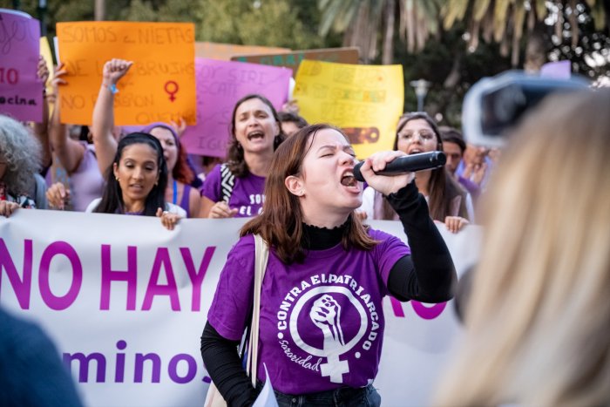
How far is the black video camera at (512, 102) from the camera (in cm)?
106.1
